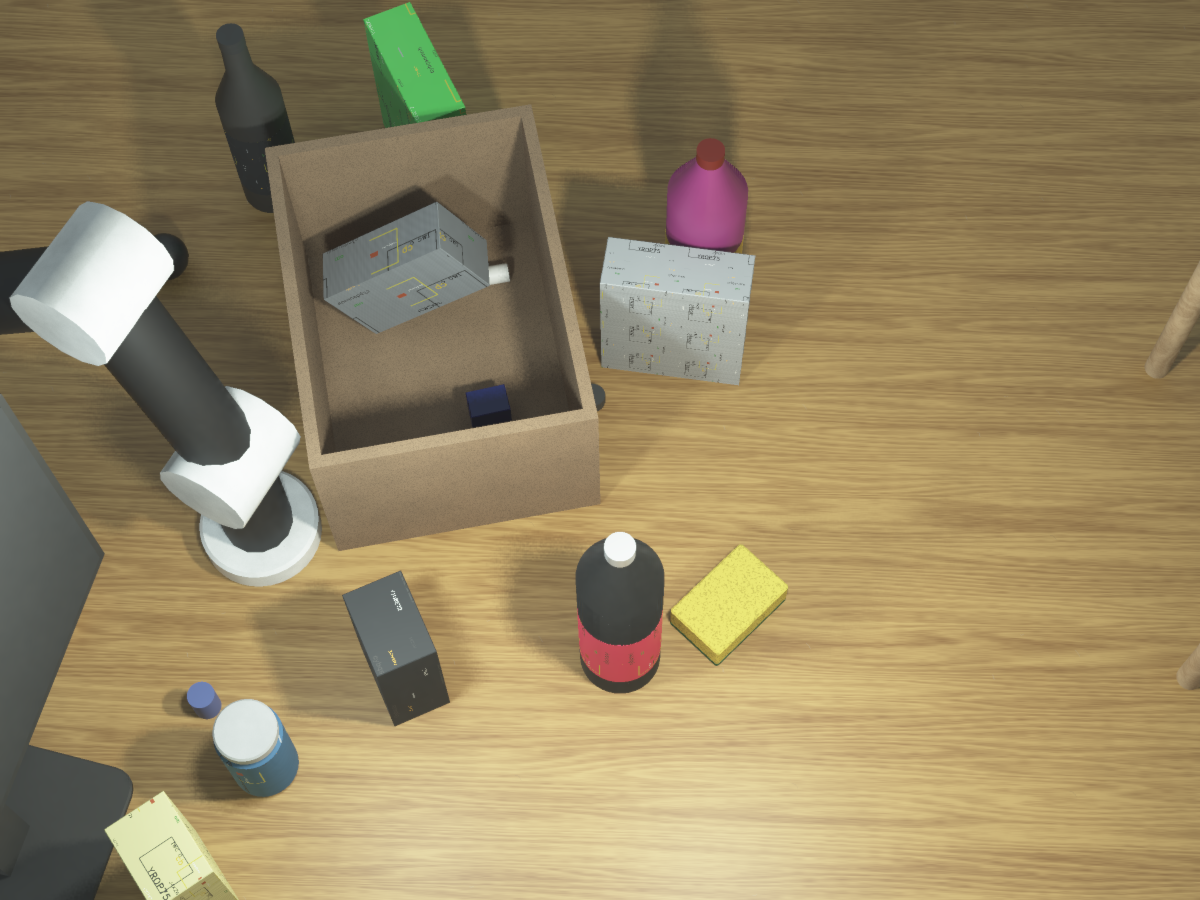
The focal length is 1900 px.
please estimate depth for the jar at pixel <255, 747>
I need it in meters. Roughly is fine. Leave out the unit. 1.9
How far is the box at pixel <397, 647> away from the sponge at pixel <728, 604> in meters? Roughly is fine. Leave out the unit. 0.4
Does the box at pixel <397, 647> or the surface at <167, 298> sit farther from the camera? surface at <167, 298>
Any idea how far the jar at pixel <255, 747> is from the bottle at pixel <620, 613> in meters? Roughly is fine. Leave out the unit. 0.4
